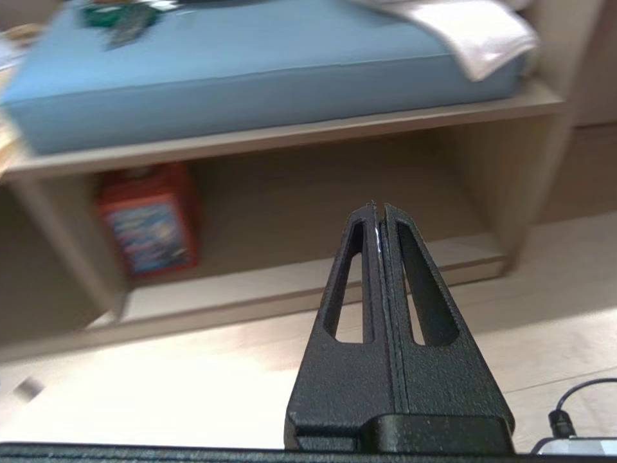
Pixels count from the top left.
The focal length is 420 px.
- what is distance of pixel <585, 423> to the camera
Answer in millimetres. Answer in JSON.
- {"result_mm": 675}
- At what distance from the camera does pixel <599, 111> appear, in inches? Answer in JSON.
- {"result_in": 49.7}
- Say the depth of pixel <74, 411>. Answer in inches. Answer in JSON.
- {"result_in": 30.2}
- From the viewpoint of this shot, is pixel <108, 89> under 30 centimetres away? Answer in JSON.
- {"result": false}
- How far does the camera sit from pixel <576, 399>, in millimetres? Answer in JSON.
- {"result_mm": 705}
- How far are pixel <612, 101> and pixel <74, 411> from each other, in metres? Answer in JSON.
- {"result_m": 1.622}
